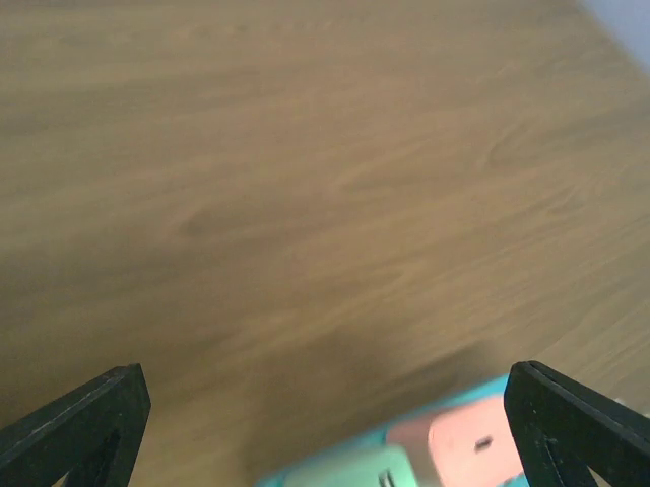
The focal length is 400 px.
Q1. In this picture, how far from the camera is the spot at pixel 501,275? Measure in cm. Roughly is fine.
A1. 28cm

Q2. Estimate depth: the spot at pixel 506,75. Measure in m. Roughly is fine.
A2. 0.40m

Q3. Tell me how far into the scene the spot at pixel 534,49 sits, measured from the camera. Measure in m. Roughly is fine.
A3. 0.44m

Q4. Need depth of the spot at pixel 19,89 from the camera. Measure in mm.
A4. 256mm

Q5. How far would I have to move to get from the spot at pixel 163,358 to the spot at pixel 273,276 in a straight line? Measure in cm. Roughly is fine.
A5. 7cm

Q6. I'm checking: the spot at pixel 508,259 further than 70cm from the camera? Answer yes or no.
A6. No

